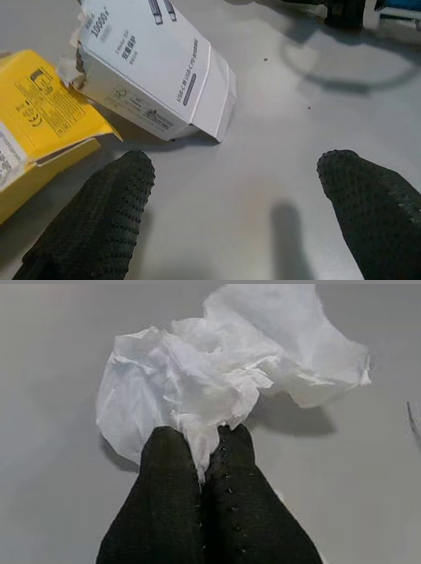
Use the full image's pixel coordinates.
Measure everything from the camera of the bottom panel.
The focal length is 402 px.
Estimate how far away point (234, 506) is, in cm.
6.7
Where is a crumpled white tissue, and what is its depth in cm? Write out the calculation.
Location: (232, 373)
Endpoints: (103, 438), (324, 313)
Apparent span = √((324 - 103)² + (438 - 313)²) = 254 px
Real span ≈ 8.1 cm
Distance = focal length · real span / apparent span = 402 · 8.1 / 254 = 12.8 cm
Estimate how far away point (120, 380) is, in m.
0.124
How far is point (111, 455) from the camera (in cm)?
11.9
